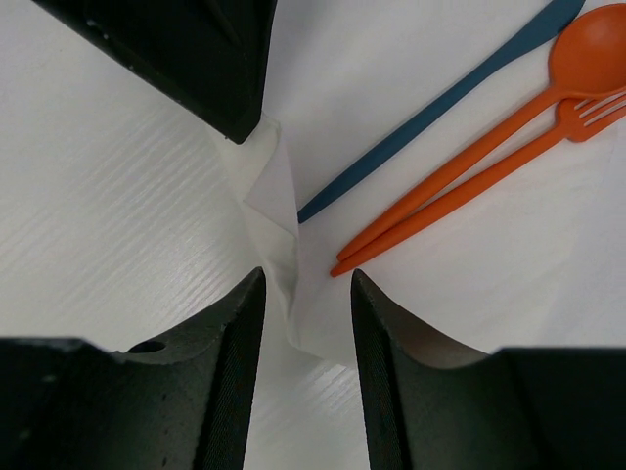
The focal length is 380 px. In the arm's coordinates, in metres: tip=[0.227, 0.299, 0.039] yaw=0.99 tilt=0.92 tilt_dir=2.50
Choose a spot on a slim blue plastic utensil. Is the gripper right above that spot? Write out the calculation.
Slim blue plastic utensil: at (339, 186)
Where the gripper would land: (303, 276)
Error right in the picture ≈ 0.016 m
Error up in the picture ≈ 0.041 m
Picture right, in the arm's axes = (cos(yaw), sin(yaw)) = (cos(0.99), sin(0.99)) = (0.549, 0.836)
Picture up, in the arm's axes = (-sin(yaw), cos(yaw)) = (-0.836, 0.549)
Move = error right × picture right + error up × picture up = 0.016 × (0.549, 0.836) + 0.041 × (-0.836, 0.549) = (-0.025, 0.036) m
New position = tip + move = (0.227, 0.299) + (-0.025, 0.036) = (0.202, 0.335) m
Length of the move = √((-0.025)² + 0.036²) = 0.044 m
Lined up (within 0.02 m)? 0.044 ≥ 0.02, so no
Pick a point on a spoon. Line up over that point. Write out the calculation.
Spoon: at (588, 64)
Where the gripper would land: (303, 276)
Error right in the picture ≈ 0.131 m
Error up in the picture ≈ 0.101 m
Picture right, in the arm's axes = (cos(yaw), sin(yaw)) = (cos(0.99), sin(0.99)) = (0.549, 0.836)
Picture up, in the arm's axes = (-sin(yaw), cos(yaw)) = (-0.836, 0.549)
Move = error right × picture right + error up × picture up = 0.131 × (0.549, 0.836) + 0.101 × (-0.836, 0.549) = (-0.013, 0.165) m
New position = tip + move = (0.227, 0.299) + (-0.013, 0.165) = (0.214, 0.464) m
Length of the move = √((-0.013)² + 0.165²) = 0.166 m
Lined up already (within 0.02 m)? 0.166 ≥ 0.02, so no
